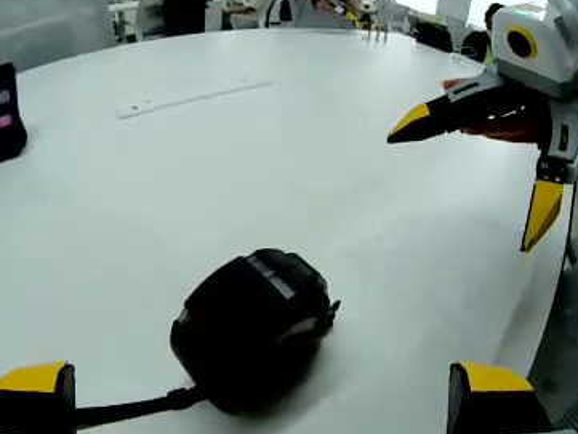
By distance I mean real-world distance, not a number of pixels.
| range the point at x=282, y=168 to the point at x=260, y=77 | 36.6 centimetres |
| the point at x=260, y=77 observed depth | 66.5 centimetres |
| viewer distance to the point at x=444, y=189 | 39.8 centimetres |
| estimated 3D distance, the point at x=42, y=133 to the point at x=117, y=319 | 38.1 centimetres |
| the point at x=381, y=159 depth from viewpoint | 43.7 centimetres |
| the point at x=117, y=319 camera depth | 21.3 centimetres |
